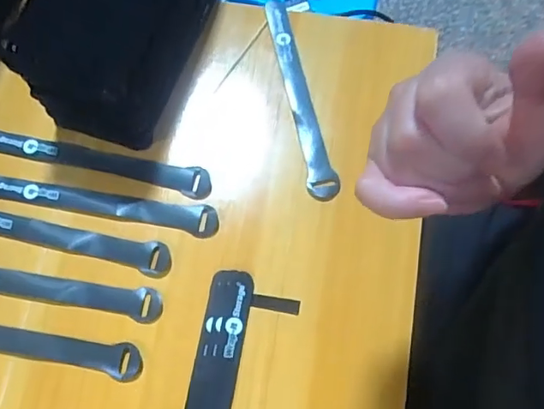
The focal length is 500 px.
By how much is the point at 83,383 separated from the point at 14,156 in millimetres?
209

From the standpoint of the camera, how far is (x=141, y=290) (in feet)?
1.263

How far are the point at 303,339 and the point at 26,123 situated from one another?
1.024 feet

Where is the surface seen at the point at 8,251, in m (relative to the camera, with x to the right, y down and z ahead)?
(-0.219, 0.040, 0.400)

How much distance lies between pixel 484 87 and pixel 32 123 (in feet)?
1.249

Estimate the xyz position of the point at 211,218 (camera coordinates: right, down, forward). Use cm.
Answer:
(-5.1, 1.3, 40.8)

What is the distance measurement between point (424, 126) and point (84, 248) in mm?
300

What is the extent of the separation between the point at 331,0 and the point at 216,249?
392mm

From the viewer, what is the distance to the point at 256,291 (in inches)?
15.21

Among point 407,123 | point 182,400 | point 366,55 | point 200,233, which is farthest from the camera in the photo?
point 366,55

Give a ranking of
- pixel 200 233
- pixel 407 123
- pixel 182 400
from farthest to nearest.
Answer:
pixel 200 233 → pixel 182 400 → pixel 407 123

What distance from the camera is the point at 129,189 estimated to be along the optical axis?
0.419 meters

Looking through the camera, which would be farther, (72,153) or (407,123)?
(72,153)

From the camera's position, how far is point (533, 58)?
7.18 inches

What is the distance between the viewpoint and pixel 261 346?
14.84 inches

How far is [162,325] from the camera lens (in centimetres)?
37.7

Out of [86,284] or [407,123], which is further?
[86,284]

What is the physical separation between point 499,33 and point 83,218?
122.7cm

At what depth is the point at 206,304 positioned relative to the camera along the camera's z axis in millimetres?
381

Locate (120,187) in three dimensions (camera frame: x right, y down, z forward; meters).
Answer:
(-0.130, -0.013, 0.420)

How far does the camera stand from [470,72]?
22.5 cm

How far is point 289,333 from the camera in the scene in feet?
1.238

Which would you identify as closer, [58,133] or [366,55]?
[58,133]
